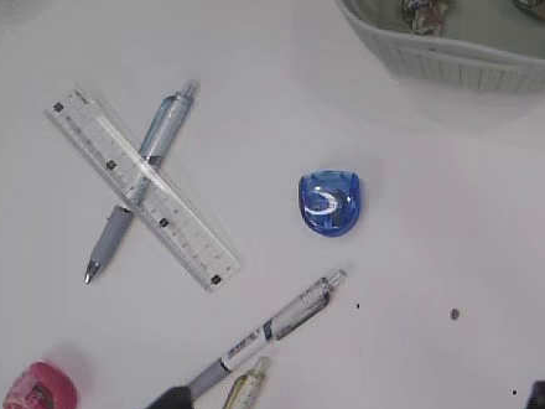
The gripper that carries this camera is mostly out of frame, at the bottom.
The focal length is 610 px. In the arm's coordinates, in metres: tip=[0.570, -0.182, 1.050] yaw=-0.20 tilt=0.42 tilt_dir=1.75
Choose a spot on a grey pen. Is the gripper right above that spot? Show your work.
Grey pen: pixel (176, 105)
Going straight down, the gripper lands at: (416, 298)
Error right in the picture ~ -0.155 m
Error up in the picture ~ 0.125 m
Picture right, in the arm's axes = (cos(yaw), sin(yaw)) = (cos(-0.20), sin(-0.20)) = (0.980, -0.199)
Picture up, in the arm's axes = (-sin(yaw), cos(yaw)) = (0.199, 0.980)
Move = error right * picture right + error up * picture up = -0.155 * (0.980, -0.199) + 0.125 * (0.199, 0.980) = (-0.127, 0.153) m
New position = tip + move = (0.570, -0.182) + (-0.127, 0.153) = (0.443, -0.029) m
Distance to move = sqrt((-0.127)**2 + 0.153**2) = 0.199 m
Lined up (within 0.02 m)? 0.199 >= 0.02, so no
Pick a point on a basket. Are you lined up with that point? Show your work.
Basket: pixel (512, 67)
Going straight down, the gripper lands at: (416, 298)
Error right in the picture ~ 0.050 m
Error up in the picture ~ 0.117 m
Picture right, in the arm's axes = (cos(yaw), sin(yaw)) = (cos(-0.20), sin(-0.20)) = (0.980, -0.199)
Picture up, in the arm's axes = (-sin(yaw), cos(yaw)) = (0.199, 0.980)
Move = error right * picture right + error up * picture up = 0.050 * (0.980, -0.199) + 0.117 * (0.199, 0.980) = (0.072, 0.105) m
New position = tip + move = (0.570, -0.182) + (0.072, 0.105) = (0.642, -0.077) m
Distance to move = sqrt(0.072**2 + 0.105**2) = 0.127 m
Lined up (within 0.02 m)? 0.127 >= 0.02, so no
